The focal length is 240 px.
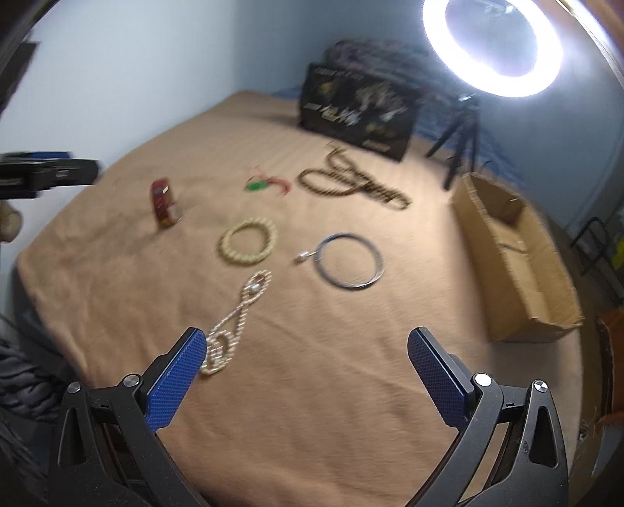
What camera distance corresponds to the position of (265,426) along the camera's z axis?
0.480 feet

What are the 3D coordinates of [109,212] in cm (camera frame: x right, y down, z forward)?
(-29.1, -6.9, 26.0)

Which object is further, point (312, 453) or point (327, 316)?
point (327, 316)

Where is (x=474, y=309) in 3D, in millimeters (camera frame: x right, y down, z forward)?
(191, 58, 223)

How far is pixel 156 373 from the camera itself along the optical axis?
66 millimetres

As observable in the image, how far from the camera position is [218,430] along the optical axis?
138 millimetres

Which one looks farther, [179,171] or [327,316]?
[179,171]

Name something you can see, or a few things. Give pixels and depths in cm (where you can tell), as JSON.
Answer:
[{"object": "red cord", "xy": [261, 183]}, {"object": "pearl necklace", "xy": [238, 320]}, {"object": "black printed package", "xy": [359, 109], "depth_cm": 38.5}, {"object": "thin dark metal bangle", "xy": [349, 261]}, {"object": "lit ring light", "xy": [493, 43]}, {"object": "long brown bead strand", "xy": [351, 181]}]

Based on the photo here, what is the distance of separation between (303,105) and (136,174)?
346 mm

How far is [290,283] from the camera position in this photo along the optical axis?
0.23 metres

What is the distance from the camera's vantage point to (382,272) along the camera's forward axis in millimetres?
242

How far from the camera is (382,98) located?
1.158ft

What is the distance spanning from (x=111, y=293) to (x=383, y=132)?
48.5 cm

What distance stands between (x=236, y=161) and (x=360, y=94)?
0.862 ft

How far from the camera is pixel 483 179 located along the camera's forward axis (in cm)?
29.9

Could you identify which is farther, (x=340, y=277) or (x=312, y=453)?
(x=340, y=277)

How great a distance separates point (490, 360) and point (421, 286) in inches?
4.75

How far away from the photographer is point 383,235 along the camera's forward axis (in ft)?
0.91
